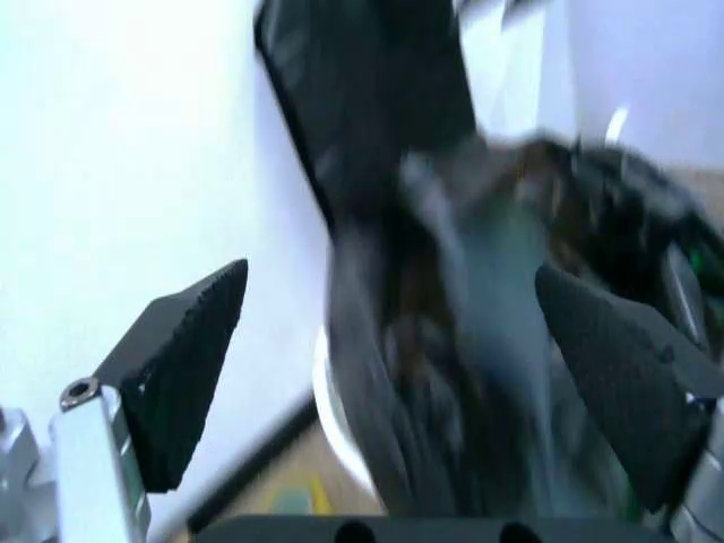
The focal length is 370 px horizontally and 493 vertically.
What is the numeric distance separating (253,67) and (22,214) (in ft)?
1.00

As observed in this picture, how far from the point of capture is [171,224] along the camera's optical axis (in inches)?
19.42

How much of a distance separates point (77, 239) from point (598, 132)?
986 millimetres

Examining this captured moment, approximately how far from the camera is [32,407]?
0.46 m

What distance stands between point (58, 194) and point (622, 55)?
0.96m

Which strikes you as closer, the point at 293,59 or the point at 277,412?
the point at 293,59

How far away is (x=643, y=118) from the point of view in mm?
736

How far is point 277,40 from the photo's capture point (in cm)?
47.2

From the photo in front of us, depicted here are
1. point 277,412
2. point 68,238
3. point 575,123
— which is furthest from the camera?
point 575,123

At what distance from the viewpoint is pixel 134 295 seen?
1.599ft

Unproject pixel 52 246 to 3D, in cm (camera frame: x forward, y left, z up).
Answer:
(43.6, 36.7, 2.5)

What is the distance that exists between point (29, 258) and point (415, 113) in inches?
21.37

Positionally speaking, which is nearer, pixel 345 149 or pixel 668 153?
pixel 345 149

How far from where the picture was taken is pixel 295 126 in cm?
51.6

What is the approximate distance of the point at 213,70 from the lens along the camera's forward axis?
0.48 meters

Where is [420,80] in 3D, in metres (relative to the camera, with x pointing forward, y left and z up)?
(0.590, -0.097, 0.232)

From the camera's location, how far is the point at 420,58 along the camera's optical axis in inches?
22.83

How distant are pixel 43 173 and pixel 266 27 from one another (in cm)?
29.2

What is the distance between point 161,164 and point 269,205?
0.15 meters

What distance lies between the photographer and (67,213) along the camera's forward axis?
437mm

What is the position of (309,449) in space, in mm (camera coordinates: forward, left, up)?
(631, 86, -227)

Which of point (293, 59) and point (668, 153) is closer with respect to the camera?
point (293, 59)

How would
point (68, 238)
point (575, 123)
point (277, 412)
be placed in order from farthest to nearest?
1. point (575, 123)
2. point (277, 412)
3. point (68, 238)
